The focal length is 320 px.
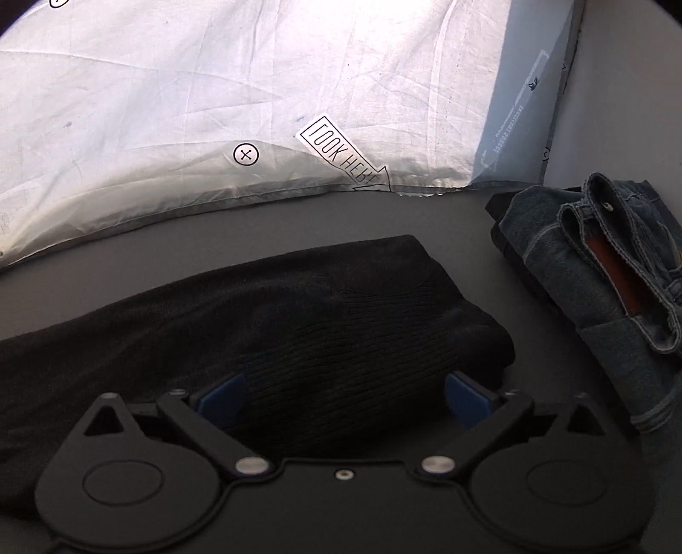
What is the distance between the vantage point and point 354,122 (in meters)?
0.346

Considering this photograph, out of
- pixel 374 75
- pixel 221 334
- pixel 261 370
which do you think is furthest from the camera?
pixel 374 75

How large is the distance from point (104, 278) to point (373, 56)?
363 millimetres

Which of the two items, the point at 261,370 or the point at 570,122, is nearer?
the point at 261,370

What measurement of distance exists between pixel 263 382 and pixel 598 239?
0.789 ft

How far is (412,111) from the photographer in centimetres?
35.2

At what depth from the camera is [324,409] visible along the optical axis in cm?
15.9

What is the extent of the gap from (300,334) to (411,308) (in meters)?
0.084

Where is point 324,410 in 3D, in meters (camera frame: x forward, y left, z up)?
(0.159, 0.013, -0.059)

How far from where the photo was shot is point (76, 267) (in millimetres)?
237

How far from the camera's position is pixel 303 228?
0.317m

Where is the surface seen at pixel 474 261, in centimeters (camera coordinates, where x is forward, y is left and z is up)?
(31.4, -13.2, 3.7)

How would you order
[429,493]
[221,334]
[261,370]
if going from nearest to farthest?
[429,493], [261,370], [221,334]

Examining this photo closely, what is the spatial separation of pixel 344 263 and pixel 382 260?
0.032 metres

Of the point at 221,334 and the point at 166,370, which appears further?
the point at 221,334

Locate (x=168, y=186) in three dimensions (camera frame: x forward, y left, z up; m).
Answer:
(0.298, 0.200, 0.123)

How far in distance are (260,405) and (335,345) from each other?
0.192 feet

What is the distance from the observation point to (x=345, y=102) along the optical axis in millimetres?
321

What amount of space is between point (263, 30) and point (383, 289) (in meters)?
0.275

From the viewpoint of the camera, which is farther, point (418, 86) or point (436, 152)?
point (436, 152)

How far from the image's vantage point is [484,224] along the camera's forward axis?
1.228ft

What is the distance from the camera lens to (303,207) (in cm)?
34.3

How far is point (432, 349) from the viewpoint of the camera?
0.190 m
